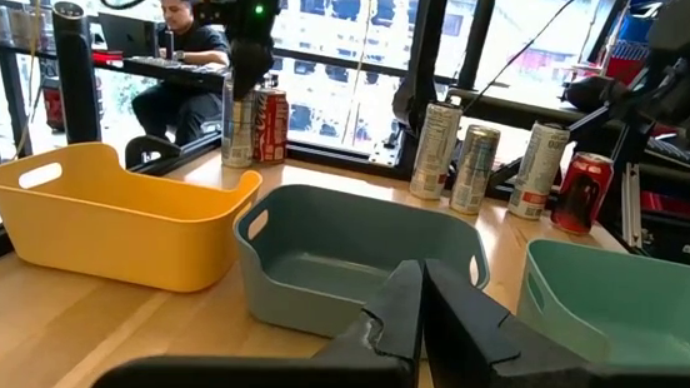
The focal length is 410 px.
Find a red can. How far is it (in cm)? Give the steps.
Position in the image: (589, 174)
Edges: (567, 230), (597, 156)
Size in pixels = √((597 - 567)² + (230 - 156)²) = 80 px
Real size ≈ 12.9 cm
Depth = focal length · real size / size in pixels = 410 · 12.9 / 80 = 66.1 cm
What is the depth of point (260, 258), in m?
0.393
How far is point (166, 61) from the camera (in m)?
2.172
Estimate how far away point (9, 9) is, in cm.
200.9
